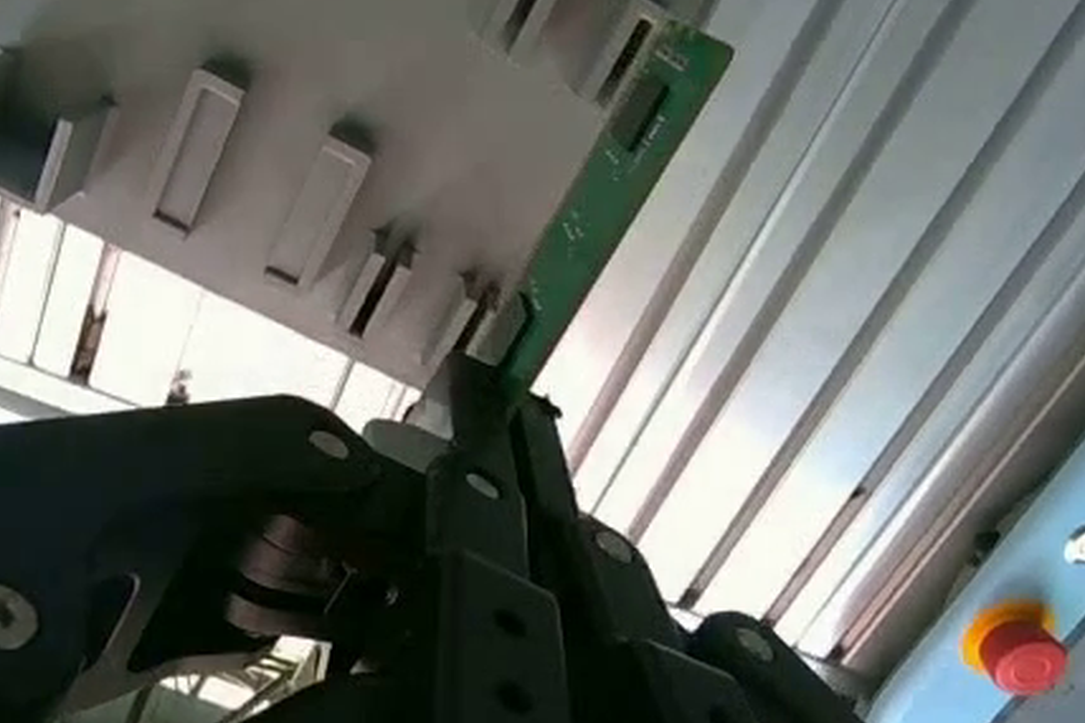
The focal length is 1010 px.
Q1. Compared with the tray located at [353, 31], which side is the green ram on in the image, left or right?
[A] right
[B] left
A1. [A] right

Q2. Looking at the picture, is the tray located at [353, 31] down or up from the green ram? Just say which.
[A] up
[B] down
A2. [A] up

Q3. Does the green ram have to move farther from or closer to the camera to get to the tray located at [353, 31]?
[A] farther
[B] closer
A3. [A] farther

